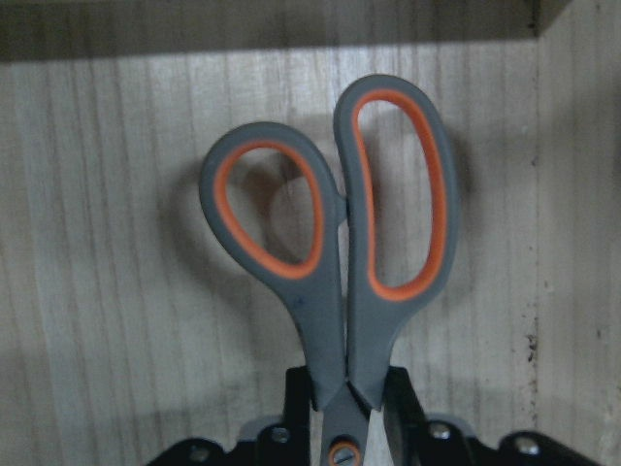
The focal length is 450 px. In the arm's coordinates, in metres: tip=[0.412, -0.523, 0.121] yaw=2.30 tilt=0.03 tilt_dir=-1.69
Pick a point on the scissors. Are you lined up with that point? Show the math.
Scissors: pixel (325, 321)
Going straight down, the gripper lands at: (345, 395)
Offset right in the image ≈ -0.007 m
Offset up in the image ≈ 0.033 m
Image right, in the arm's axes = (cos(yaw), sin(yaw)) = (cos(2.30), sin(2.30)) = (-0.666, 0.746)
Image up, in the arm's axes = (-sin(yaw), cos(yaw)) = (-0.746, -0.666)
Move = offset right × image right + offset up × image up = -0.007 × (-0.666, 0.746) + 0.033 × (-0.746, -0.666) = (-0.020, -0.027) m
New position = tip + move = (0.412, -0.523) + (-0.020, -0.027) = (0.392, -0.550) m
Length of the move = √((-0.020)² + (-0.027)²) = 0.034 m
Lined up (within 0.02 m)? 0.034 ≥ 0.02, so no
